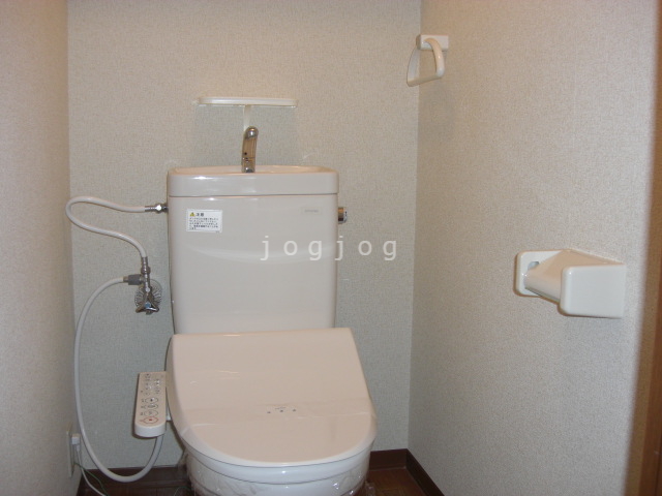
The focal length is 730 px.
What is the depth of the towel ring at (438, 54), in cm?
170.8
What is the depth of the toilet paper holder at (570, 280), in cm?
110.1
